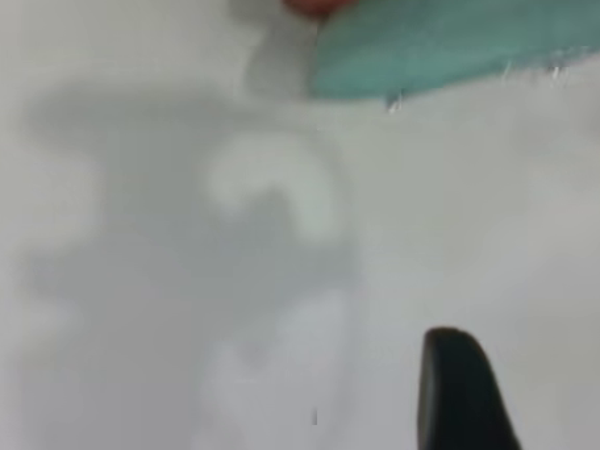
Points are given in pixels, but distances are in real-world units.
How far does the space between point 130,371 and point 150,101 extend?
0.120m

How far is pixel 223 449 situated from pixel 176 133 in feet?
0.468

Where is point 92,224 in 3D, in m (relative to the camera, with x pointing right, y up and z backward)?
(-0.091, 0.000, -0.355)

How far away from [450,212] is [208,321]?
4.80 inches

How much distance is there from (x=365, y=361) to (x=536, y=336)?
81 millimetres

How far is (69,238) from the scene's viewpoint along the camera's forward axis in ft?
1.159

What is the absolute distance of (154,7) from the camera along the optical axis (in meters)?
0.356

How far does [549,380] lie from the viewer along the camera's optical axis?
0.382 meters

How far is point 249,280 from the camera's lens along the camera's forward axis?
363 millimetres

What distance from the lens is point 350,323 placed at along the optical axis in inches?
14.55

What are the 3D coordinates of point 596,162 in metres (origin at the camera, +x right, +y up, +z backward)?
(0.140, 0.030, -0.384)

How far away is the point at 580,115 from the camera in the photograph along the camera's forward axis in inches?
15.05

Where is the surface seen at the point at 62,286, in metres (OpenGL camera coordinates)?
(-0.104, -0.027, -0.353)

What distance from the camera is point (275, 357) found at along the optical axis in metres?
0.365

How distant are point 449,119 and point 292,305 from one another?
0.369 feet

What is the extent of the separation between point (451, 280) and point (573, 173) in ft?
0.253

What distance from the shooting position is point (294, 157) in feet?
1.197

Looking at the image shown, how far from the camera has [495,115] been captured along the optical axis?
376 millimetres
